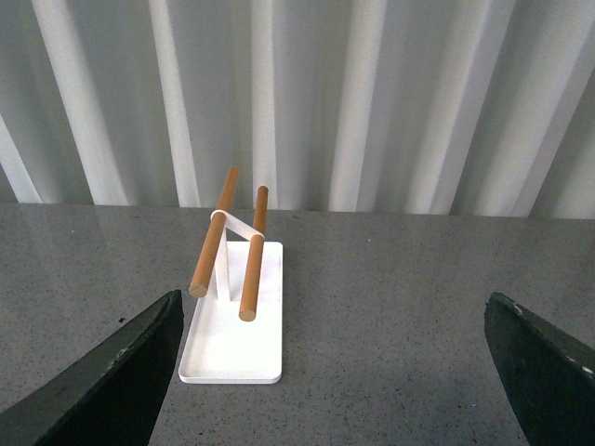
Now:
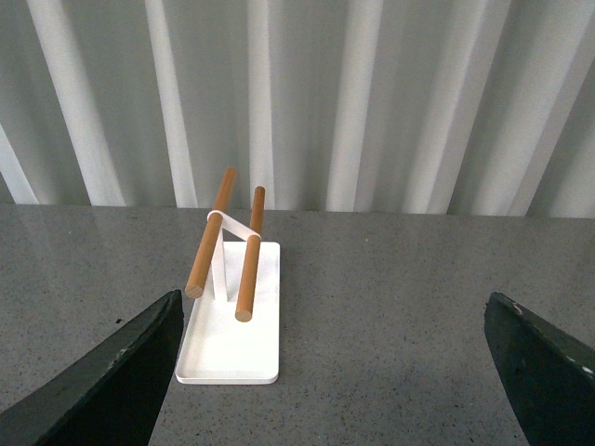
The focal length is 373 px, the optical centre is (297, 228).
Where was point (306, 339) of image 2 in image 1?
[309, 339]
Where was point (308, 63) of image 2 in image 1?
[311, 63]
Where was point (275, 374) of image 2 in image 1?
[278, 374]
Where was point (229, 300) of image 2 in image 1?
[232, 300]
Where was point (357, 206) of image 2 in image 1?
[360, 207]
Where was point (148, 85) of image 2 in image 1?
[151, 84]
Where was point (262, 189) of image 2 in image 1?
[265, 188]
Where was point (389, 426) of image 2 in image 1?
[392, 426]
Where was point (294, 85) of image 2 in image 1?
[297, 84]
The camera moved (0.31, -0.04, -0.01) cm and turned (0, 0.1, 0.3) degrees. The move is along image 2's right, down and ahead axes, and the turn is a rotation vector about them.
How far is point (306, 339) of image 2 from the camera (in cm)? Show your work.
In image 1: (309, 339)
Lens distortion: small
With the camera's turn undone = (309, 339) rotated by (0, -0.1, -0.3) degrees = (309, 339)
Shift in x = 309 − 306 = 3 px, too small to triangulate
Estimated depth ≈ 44.0 cm
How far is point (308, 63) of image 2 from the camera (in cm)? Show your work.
In image 1: (311, 63)
Lens distortion: small
With the camera's turn undone = (311, 63) rotated by (0, -0.1, -0.3) degrees = (309, 63)
Shift in x = 309 − 308 = 1 px, too small to triangulate
Estimated depth ≈ 58.2 cm
